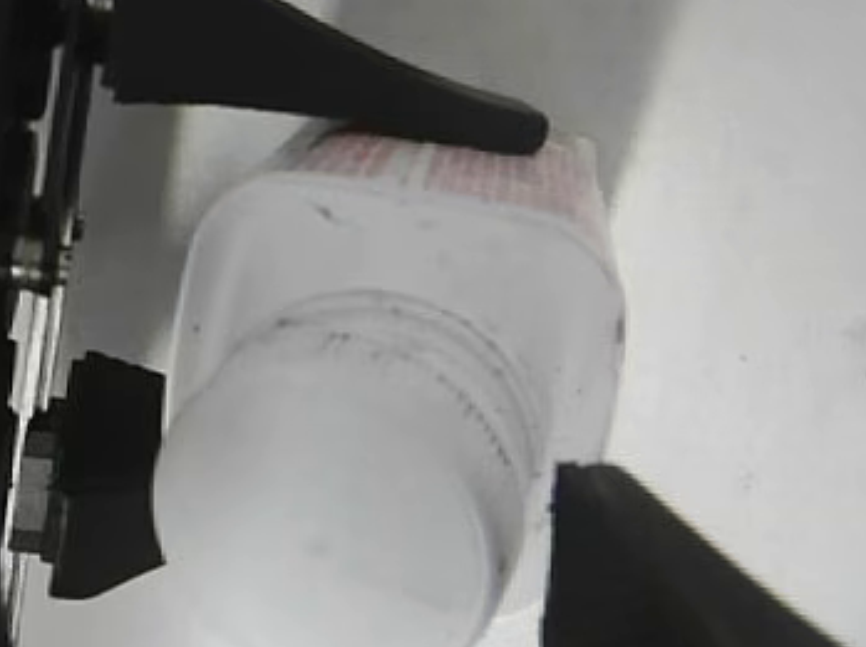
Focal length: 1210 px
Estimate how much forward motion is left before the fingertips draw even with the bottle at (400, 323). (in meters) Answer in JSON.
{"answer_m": 0.019}

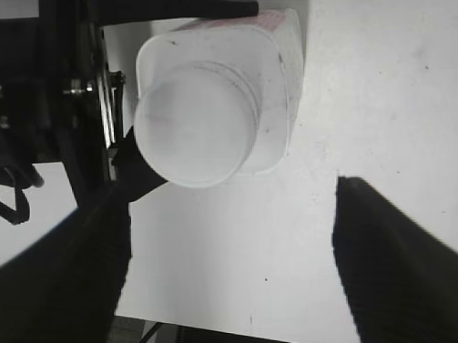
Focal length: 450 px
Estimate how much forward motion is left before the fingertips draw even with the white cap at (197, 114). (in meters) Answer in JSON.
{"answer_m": 0.021}

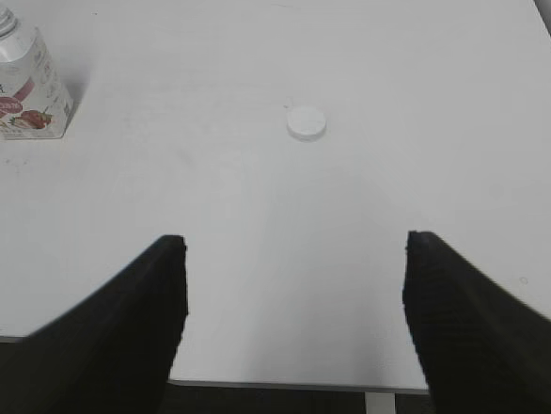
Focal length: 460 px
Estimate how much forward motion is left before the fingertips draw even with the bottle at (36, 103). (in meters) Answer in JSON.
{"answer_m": 0.316}

